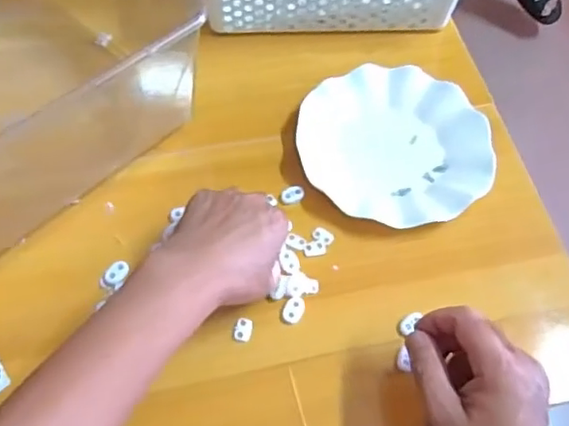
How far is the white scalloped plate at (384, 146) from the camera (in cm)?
58.5
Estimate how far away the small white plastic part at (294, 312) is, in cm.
50.4
